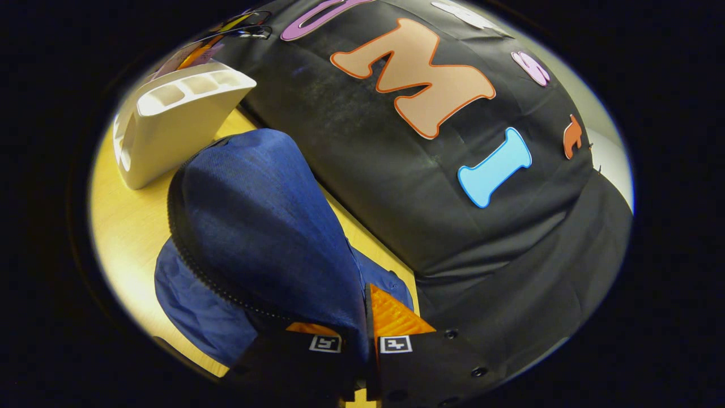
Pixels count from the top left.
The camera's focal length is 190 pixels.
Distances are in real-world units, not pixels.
Compute the norm of the vector from the point at (x=422, y=136) to the point at (x=423, y=312). 84.3 centimetres
Using depth, how far is the point at (x=448, y=198) from the point at (x=461, y=172)? 9.3 centimetres
How far is the point at (x=423, y=312) from me, looking through this camera? 71.4 centimetres
What distance separates the point at (x=422, y=136) from the camera? 41.9 centimetres
